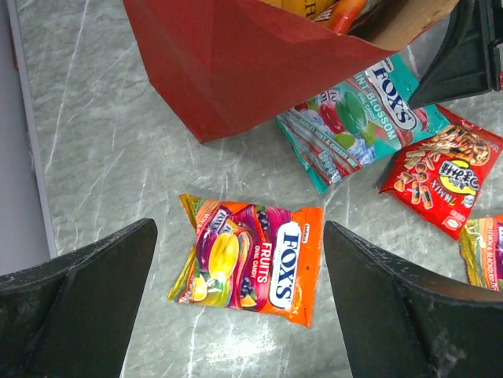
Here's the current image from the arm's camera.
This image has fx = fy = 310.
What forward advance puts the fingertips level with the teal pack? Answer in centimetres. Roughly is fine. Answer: 22 cm.
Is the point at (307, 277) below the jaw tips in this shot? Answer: Yes.
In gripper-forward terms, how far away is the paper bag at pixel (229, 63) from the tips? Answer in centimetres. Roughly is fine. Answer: 11 cm.
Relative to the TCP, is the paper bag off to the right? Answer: No.
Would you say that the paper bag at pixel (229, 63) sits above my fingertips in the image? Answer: Yes.
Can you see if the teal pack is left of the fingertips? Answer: No.
